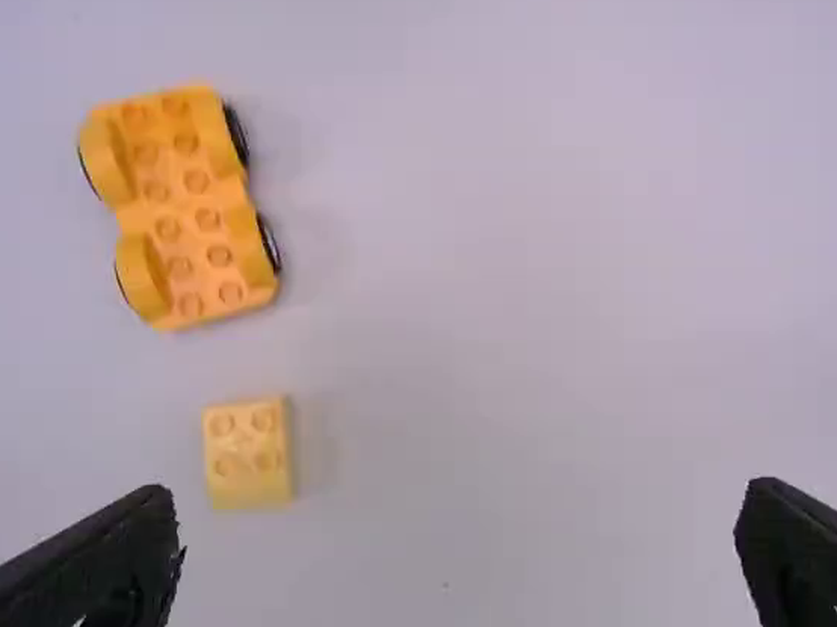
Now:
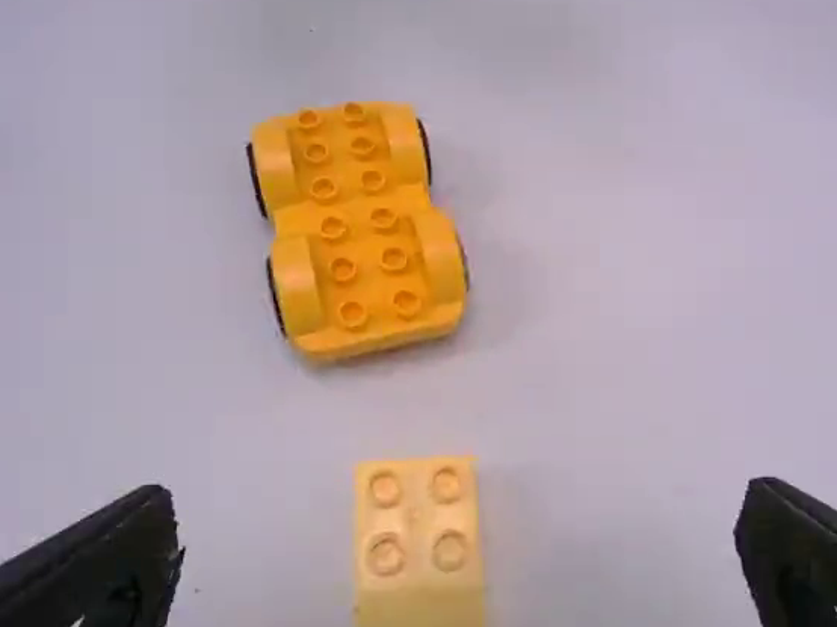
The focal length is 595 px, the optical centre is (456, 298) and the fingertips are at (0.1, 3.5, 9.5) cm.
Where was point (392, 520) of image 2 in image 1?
[227, 443]
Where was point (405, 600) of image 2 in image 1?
[239, 487]
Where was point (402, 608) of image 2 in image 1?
[237, 491]
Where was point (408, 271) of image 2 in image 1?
[229, 264]
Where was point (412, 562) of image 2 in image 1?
[241, 467]
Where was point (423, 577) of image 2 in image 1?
[249, 475]
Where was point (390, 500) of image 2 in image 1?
[226, 431]
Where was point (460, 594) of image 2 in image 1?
[272, 481]
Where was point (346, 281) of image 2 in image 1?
[181, 275]
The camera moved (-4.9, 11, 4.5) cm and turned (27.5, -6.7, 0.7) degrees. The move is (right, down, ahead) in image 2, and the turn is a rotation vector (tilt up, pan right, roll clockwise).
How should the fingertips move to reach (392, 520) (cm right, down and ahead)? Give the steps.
Same point in image 1: (227, 443)
Lens distortion: small
Corrected for the turn = (227, 443) rotated by (-27.5, 6.7, -0.7) degrees = (257, 806)
Disparity in y = 806 - 520 = 286 px
Pixels from centre = 806 - 298 = 508 px
Depth = (focal length * move down - pixels from centre * move ahead) / disparity = (595 * 11 - 508 * 4.5) / 286 = (6545 - 2286) / 286 = 4259 / 286 = 14.9 cm
Right of the camera = (x - centre x) * depth / focal length = (392 - 456) * 14.9 / 595 = -1.6 cm
Down from the camera = (y - centre y) * depth / focal length = (520 - 298) * 14.9 / 595 = 5.6 cm
Offset = (right, down, depth) - fingertips = (-1.6, 5.6, 14.9) - (0.1, 3.5, 9.5) = (-1.7, 2.1, 5.4) cm
Between the fingers? no
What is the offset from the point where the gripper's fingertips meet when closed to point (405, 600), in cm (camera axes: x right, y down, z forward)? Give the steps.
Same point in image 1: (239, 487)
Lens distortion: small
Corrected for the turn = (239, 487) rotated by (-27.5, 6.7, -0.7) degrees = (262, 879)
Disparity in y = 879 - 600 = 279 px
Pixels from centre = 879 - 298 = 581 px
Depth = (focal length * move down - pixels from centre * move ahead) / disparity = (595 * 11 - 581 * 4.5) / 279 = (6545 - 2614.5) / 279 = 3930.5 / 279 = 14.1 cm
Right of the camera = (x - centre x) * depth / focal length = (405 - 456) * 14.1 / 595 = -1.2 cm
Down from the camera = (y - centre y) * depth / focal length = (600 - 298) * 14.1 / 595 = 7.2 cm
Offset = (right, down, depth) - fingertips = (-1.2, 7.2, 14.1) - (0.1, 3.5, 9.5) = (-1.3, 3.7, 4.6) cm
Between the fingers? no
